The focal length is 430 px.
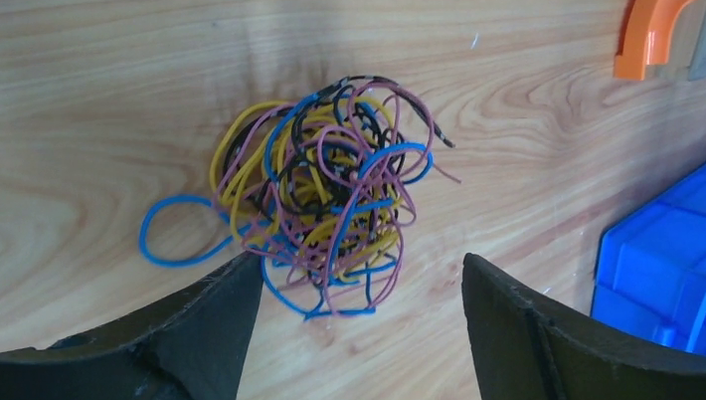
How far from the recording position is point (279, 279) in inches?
7.63

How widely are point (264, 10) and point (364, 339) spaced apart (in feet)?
0.565

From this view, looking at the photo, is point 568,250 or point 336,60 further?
point 568,250

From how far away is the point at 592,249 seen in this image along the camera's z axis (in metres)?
0.361

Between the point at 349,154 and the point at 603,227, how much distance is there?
0.300 metres

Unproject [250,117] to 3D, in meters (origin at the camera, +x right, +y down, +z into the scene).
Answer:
(-0.038, -0.030, 0.162)

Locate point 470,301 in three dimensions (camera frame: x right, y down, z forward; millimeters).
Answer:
(38, 33, 138)

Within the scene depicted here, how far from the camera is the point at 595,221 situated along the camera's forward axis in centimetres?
34.5

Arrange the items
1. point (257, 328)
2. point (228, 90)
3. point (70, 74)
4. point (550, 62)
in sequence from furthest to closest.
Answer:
point (550, 62) → point (257, 328) → point (228, 90) → point (70, 74)

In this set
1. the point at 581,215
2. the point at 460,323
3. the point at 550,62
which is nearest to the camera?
the point at 550,62

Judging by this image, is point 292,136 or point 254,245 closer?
point 292,136

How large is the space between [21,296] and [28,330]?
0.013m

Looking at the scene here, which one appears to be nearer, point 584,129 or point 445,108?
point 445,108

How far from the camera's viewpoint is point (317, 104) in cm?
16.3

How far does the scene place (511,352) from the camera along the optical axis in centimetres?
10.0

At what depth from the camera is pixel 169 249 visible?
0.532ft

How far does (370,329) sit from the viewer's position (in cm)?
23.8

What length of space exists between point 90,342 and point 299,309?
13.3 centimetres

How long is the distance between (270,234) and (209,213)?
0.087 feet

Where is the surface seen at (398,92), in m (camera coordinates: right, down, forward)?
(0.018, -0.042, 0.170)

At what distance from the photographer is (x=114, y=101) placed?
0.450 ft

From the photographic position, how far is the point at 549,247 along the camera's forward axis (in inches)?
12.49

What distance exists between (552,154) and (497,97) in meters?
0.075
